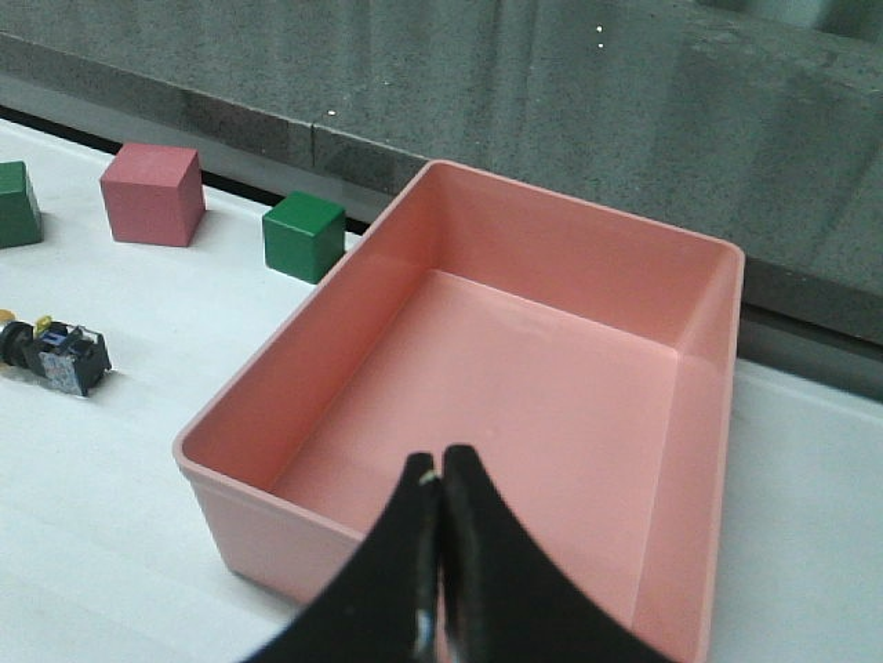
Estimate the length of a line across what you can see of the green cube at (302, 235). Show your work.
Real size ~ 6.7 cm
Edge pixels: (288, 274), (316, 198)
Size in the image = sqrt((316 - 288)**2 + (274 - 198)**2) = 81 px
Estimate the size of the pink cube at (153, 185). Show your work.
Real size ~ 8.2 cm
Edge pixels: (153, 145), (153, 243)
Size in the image = 243 - 145 = 98 px
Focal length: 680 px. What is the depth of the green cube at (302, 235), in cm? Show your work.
Depth = focal length * real size / size in the image = 680 * 6.7 / 81 = 56.2 cm
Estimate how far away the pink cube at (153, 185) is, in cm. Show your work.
Depth = focal length * real size / size in the image = 680 * 8.2 / 98 = 56.9 cm
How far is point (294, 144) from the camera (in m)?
0.57
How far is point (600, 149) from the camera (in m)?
0.59
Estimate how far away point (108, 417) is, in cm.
43.7
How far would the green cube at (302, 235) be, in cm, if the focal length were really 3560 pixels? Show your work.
Depth = focal length * real size / size in the image = 3560 * 6.7 / 81 = 294.5 cm
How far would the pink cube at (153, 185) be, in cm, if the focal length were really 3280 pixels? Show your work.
Depth = focal length * real size / size in the image = 3280 * 8.2 / 98 = 274.4 cm
